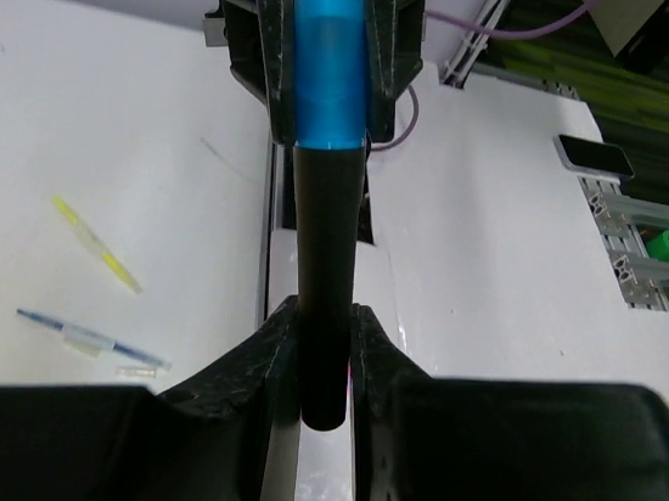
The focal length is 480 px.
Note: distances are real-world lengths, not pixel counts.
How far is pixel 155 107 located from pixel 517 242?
51.9 cm

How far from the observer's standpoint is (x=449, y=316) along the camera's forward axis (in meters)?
0.570

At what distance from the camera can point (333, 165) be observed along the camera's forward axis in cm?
11.0

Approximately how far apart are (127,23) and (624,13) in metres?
3.392

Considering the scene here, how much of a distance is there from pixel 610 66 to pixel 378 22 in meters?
3.532

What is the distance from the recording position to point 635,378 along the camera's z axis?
23.55 inches

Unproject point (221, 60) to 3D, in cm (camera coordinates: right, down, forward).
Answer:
(-16.2, -27.5, 69.6)

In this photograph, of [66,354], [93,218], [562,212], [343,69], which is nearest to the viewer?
[343,69]

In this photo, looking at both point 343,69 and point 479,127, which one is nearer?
point 343,69

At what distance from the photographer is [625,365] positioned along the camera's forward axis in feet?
1.990

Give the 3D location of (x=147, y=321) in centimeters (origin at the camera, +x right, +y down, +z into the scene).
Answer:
(-18.1, 6.9, 46.6)

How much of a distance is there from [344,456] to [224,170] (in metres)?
0.572

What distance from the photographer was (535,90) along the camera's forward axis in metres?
0.894

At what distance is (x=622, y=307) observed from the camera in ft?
2.167

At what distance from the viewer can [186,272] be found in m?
0.505

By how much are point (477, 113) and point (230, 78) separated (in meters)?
0.406

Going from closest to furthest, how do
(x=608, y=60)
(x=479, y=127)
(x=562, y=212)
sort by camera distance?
(x=562, y=212) → (x=479, y=127) → (x=608, y=60)

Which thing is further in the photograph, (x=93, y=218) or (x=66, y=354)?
(x=93, y=218)

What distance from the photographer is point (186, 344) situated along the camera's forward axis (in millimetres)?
465

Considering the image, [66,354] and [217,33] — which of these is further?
[66,354]

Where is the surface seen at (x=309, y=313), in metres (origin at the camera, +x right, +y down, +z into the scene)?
(-0.006, 0.016, 0.125)

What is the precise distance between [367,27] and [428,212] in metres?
0.551

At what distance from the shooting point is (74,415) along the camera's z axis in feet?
0.108
